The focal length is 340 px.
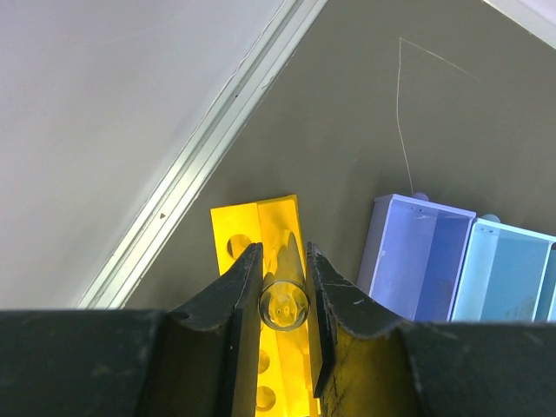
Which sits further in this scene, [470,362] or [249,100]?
[249,100]

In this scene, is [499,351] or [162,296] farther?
[162,296]

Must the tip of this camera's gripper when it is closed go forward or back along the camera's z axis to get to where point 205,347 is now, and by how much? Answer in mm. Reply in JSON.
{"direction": "back", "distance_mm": 103}

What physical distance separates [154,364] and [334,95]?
0.379m

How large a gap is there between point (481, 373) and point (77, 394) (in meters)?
0.036

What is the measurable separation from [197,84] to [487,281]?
1.231 feet

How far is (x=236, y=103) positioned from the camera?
39.9cm

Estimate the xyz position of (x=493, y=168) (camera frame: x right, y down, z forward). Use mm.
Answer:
(235, -45, 374)

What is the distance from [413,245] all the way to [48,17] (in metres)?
0.354

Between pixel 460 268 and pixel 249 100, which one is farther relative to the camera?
pixel 249 100

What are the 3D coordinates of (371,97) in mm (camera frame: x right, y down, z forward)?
(99, -124, 376)

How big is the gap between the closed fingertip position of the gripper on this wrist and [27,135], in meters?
0.168

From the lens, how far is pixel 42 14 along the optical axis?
160mm

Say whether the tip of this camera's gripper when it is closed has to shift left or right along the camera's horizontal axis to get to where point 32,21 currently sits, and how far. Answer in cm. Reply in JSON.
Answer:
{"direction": "left", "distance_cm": 11.8}

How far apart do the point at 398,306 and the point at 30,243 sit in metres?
0.347

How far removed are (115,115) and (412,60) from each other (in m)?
0.313

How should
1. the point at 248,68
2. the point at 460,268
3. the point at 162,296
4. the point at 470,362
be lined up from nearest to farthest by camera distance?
the point at 470,362 → the point at 460,268 → the point at 162,296 → the point at 248,68

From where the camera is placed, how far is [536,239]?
0.307 m

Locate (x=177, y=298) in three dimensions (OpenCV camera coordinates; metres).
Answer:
(-0.115, 0.098, 0.371)

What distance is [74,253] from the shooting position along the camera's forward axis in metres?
0.333

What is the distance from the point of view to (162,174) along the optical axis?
0.412 metres

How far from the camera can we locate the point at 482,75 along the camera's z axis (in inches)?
14.81

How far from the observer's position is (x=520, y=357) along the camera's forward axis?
3.1cm

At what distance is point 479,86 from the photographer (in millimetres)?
376

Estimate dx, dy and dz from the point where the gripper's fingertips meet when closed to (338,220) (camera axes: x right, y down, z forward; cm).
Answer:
(6.0, -0.7, 22.4)

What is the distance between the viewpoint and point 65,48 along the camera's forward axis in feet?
0.596

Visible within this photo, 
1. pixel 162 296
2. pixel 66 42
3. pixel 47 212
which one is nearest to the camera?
pixel 66 42
